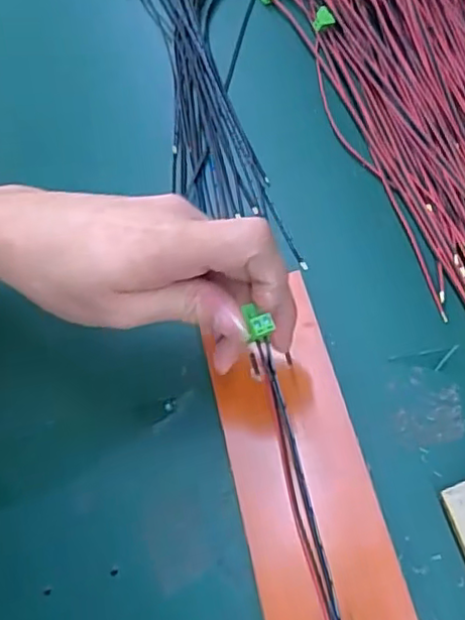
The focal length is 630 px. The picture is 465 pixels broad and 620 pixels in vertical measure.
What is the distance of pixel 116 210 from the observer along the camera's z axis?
0.999 ft

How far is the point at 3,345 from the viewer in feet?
1.455

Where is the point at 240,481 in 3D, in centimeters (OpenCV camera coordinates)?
(0.7, 9.3, 37.9)

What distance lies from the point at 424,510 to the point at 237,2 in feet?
1.474

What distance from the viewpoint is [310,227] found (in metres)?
0.439

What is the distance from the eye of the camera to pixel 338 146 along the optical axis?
463 millimetres

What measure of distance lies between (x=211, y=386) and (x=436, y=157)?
0.224 metres

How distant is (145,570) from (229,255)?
0.611 feet

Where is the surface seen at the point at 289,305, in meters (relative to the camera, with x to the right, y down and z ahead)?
(0.031, -0.004, 0.335)

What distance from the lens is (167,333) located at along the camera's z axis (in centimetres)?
43.1

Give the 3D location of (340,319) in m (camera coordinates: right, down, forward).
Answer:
(0.071, 0.004, 0.408)

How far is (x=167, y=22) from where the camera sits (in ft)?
1.772

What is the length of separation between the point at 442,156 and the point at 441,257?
82 mm

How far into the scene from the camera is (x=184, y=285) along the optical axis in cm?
30.8

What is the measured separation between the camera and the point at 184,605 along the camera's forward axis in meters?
0.357

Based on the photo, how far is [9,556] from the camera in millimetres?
386
